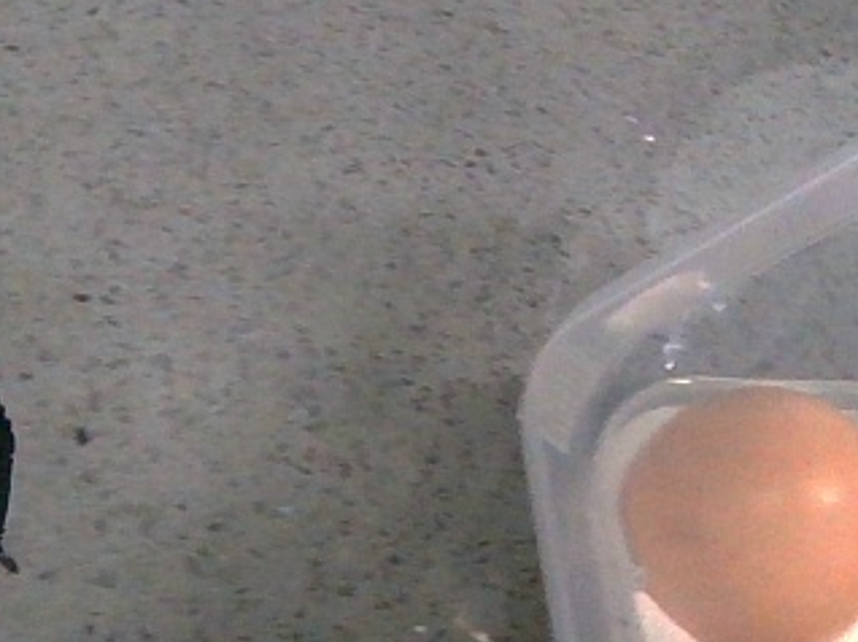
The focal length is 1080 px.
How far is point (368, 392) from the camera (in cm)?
22.9
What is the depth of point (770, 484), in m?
0.16
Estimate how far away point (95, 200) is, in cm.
25.3
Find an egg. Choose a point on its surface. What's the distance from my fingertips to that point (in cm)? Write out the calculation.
Where the fingertips would meet: pixel (446, 425), depth ≈ 10.2 cm
Egg: pixel (759, 505), depth ≈ 15.9 cm
Forward = object depth - fingertip depth = 15.9 - 10.2 = 5.7 cm
Right of the fingertips ≈ 5.2 cm
Down from the fingertips ≈ 2.4 cm
Total distance = sqrt(forward^2 + right^2 + down^2) = sqrt(5.7^2 + 5.2^2 + 2.4^2) = 8.1 cm
